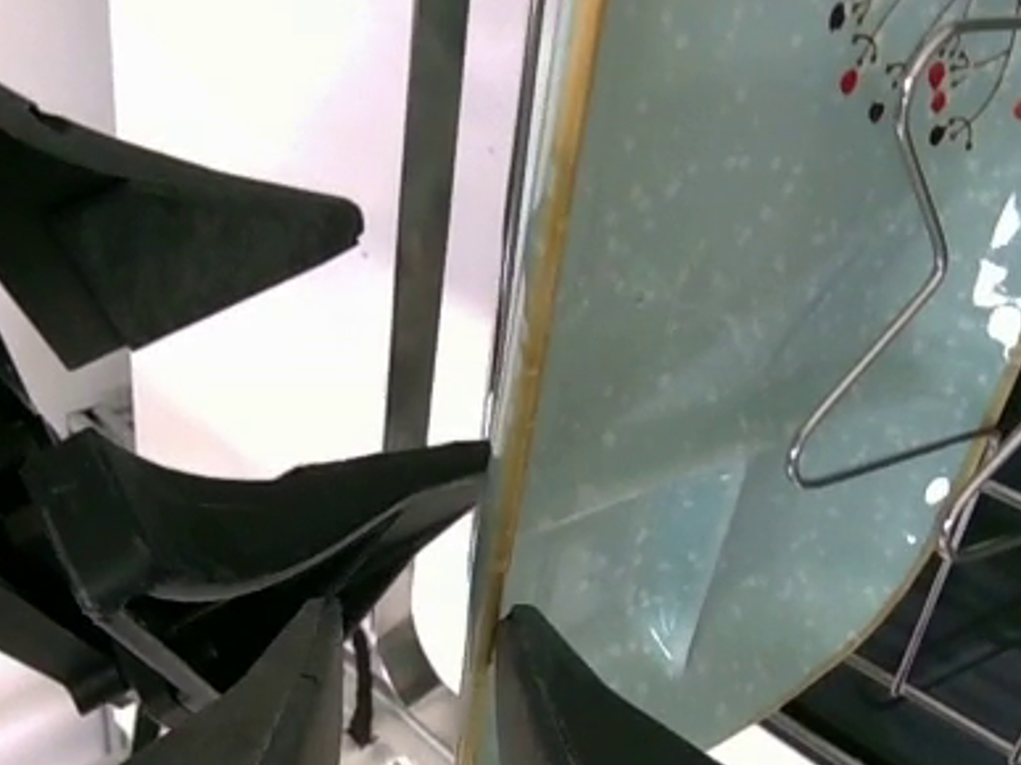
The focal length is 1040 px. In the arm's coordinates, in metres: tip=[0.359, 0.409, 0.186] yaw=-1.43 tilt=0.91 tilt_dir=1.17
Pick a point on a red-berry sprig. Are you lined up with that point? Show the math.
Red-berry sprig: at (937, 75)
Spot straight below the gripper: (568, 545)
Error right in the image ~ 0.019 m
Error up in the image ~ 0.070 m
Image right, in the arm's axes = (cos(yaw), sin(yaw)) = (cos(-1.43), sin(-1.43)) = (0.140, -0.990)
Image up, in the arm's axes = (-sin(yaw), cos(yaw)) = (0.990, 0.140)
Move = error right * image right + error up * image up = 0.019 * (0.140, -0.990) + 0.070 * (0.990, 0.140) = (0.072, -0.009) m
New position = tip + move = (0.359, 0.409) + (0.072, -0.009) = (0.431, 0.400) m
Distance to move = sqrt(0.072**2 + (-0.009)**2) = 0.073 m
Lined up (within 0.02 m)? 0.073 >= 0.02, so no
